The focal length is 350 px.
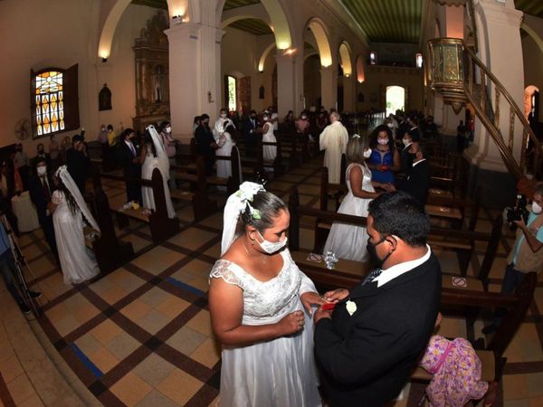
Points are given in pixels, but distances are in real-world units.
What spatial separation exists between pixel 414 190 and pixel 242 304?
3375mm

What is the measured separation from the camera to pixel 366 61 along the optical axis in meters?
29.7

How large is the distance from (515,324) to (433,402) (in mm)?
823

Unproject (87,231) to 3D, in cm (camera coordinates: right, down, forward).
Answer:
(-295, 44, 562)

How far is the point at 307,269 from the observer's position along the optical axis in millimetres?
3275

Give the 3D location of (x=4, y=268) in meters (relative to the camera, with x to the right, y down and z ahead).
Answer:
(-3.09, 0.75, 4.05)

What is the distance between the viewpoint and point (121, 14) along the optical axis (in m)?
14.0

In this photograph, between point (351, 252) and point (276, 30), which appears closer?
point (351, 252)

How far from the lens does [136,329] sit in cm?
387

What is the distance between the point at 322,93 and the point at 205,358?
17.6 meters

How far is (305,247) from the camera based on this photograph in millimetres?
5672

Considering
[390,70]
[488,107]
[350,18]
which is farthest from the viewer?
[390,70]

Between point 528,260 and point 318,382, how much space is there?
7.51 ft

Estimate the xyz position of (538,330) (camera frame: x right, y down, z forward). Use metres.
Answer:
(2.78, 1.33, 3.65)

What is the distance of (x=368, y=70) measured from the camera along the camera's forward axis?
98.3ft

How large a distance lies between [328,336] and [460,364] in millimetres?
1153

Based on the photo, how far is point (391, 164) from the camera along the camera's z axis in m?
5.25

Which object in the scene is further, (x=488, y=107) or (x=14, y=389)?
(x=488, y=107)

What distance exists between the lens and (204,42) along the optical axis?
32.0 ft

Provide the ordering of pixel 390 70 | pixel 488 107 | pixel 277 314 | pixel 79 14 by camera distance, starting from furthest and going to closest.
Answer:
pixel 390 70 → pixel 79 14 → pixel 488 107 → pixel 277 314

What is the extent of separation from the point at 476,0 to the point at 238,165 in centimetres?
611

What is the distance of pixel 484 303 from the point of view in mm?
2629
